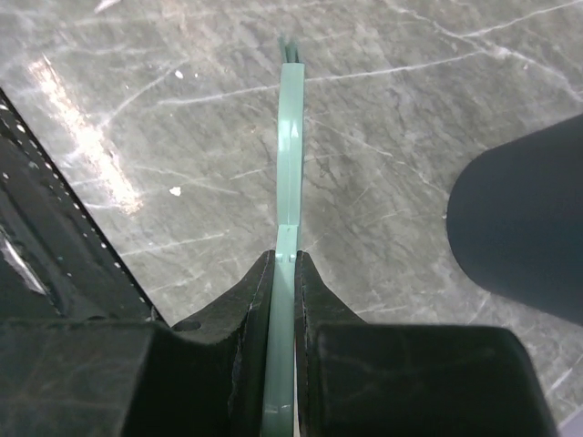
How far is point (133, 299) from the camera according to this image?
31.7cm

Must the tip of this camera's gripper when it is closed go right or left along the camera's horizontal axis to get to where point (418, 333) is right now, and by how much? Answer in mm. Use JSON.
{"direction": "right", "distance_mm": 16}

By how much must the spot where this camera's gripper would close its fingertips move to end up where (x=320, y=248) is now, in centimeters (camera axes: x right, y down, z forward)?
(2.6, 1.2, 19.5)

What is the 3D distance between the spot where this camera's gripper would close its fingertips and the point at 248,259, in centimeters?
19.0

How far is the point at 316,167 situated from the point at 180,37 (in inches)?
6.80

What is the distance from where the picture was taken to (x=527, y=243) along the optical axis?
0.836ft

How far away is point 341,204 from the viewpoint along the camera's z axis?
0.348 m

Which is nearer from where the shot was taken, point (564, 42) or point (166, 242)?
point (166, 242)

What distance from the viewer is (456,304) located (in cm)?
36.5

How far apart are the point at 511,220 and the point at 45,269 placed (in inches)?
15.10

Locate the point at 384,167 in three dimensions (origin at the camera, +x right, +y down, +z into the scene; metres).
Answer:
(0.086, -0.048, 0.355)

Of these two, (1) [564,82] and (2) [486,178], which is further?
(1) [564,82]

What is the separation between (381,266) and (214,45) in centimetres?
26.3

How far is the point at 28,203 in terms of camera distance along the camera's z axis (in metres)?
0.305

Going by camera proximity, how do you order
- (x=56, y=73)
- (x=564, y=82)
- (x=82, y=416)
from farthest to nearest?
(x=564, y=82), (x=56, y=73), (x=82, y=416)

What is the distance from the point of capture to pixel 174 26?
32.6 centimetres

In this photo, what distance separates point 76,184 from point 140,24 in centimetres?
15.6

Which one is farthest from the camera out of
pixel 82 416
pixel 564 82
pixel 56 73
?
pixel 564 82

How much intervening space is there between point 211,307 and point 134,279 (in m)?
0.266

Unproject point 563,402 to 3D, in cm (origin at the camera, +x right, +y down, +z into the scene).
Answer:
(28.6, 20.1, 38.3)

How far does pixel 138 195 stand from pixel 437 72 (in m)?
0.317

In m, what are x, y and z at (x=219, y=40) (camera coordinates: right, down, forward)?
(-0.074, -0.164, 0.332)

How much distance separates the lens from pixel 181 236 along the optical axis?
0.325 m

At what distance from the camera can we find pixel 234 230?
332 millimetres

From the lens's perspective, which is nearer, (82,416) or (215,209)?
(82,416)

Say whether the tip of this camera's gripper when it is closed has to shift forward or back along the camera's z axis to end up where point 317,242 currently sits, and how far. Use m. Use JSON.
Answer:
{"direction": "forward", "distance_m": 0.195}

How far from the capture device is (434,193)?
0.362 meters
